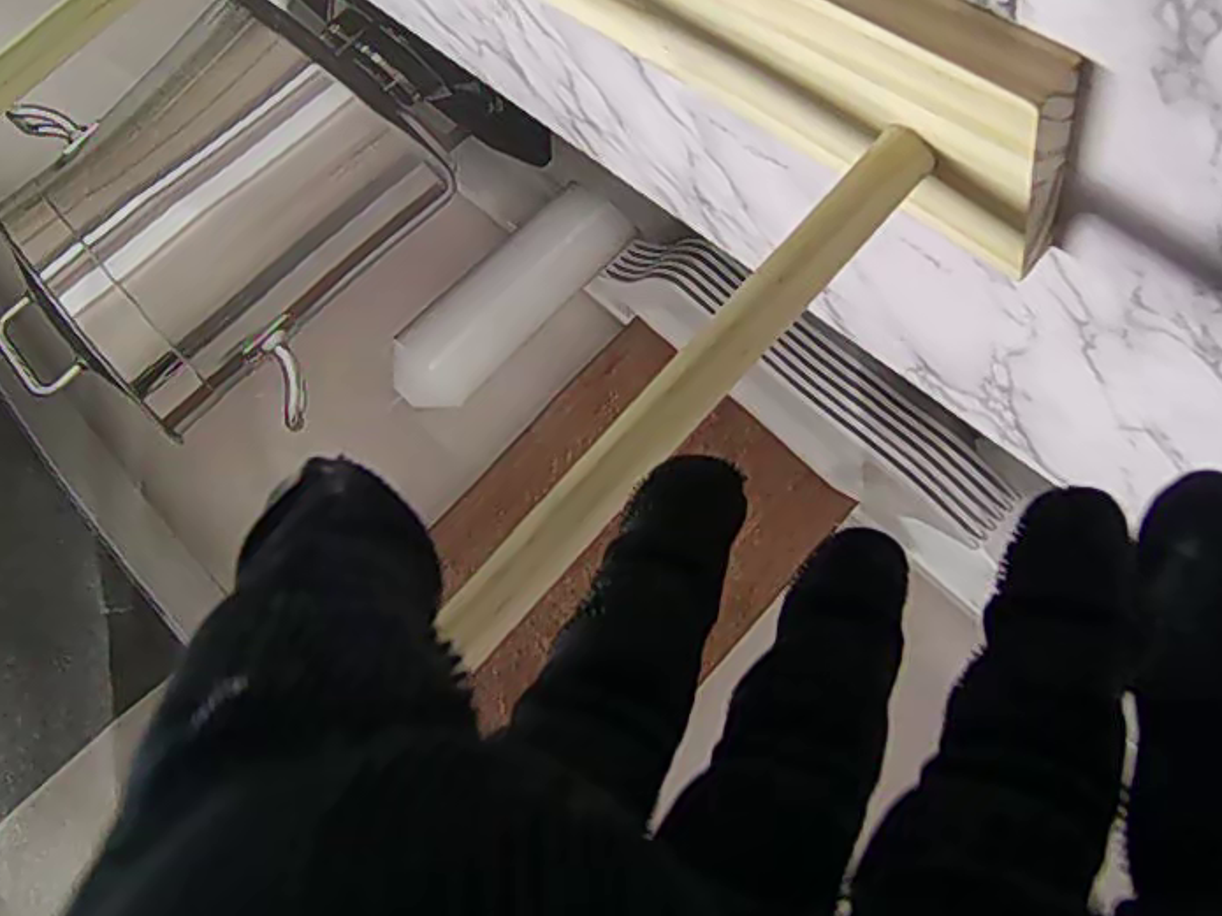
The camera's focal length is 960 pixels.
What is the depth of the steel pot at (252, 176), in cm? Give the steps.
Real size ≈ 27.6 cm
Edge pixels: (90, 368), (310, 31)
Apparent size = √((310 − 90)² + (368 − 31)²) = 402 px
Depth = focal length × real size ÷ apparent size = 960 × 27.6 ÷ 402 = 65.9 cm
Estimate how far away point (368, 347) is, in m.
0.564
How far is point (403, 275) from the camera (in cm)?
58.5
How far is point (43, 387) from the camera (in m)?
0.588
